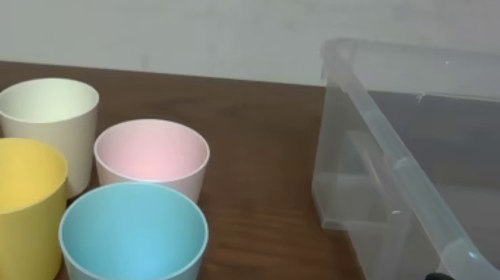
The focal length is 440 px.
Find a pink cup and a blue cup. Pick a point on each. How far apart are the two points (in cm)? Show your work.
Pink cup: pixel (151, 150), depth ≈ 36.9 cm
Blue cup: pixel (133, 226), depth ≈ 27.8 cm
Difference across the image ≈ 4.7 cm
Depth difference = 36.9 - 27.8 = 9.1 cm
Total distance = √(difference across the image² + depth difference²) = √(4.7² + 9.1²) = 10.2 cm
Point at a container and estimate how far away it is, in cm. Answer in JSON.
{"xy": [470, 179], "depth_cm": 41.6}
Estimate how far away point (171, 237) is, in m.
0.27
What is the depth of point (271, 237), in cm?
35.2
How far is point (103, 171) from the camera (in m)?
0.31
